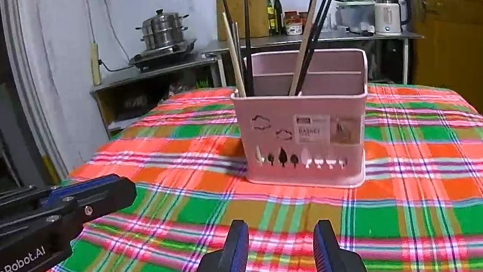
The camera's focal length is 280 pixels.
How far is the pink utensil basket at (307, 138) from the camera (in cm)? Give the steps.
Real span ≈ 13.8 cm
Edges: (237, 118), (364, 118)
Span in pixels = 364 − 237 = 127 px
Depth = focal length × real span ÷ span in pixels = 280 × 13.8 ÷ 127 = 30.4 cm
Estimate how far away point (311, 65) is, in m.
0.348
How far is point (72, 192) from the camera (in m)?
0.127
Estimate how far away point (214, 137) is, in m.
0.449
